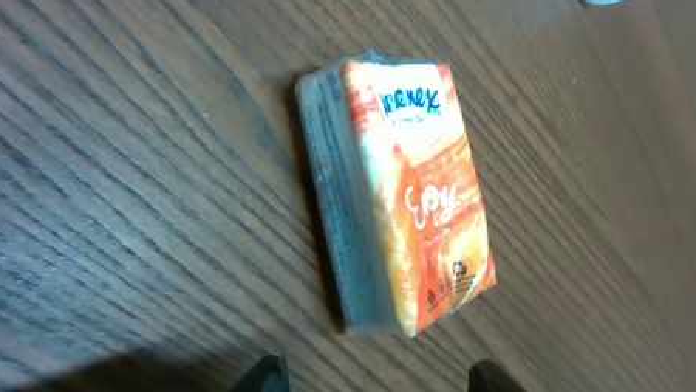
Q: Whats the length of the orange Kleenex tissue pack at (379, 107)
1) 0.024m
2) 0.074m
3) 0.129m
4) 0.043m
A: 2)
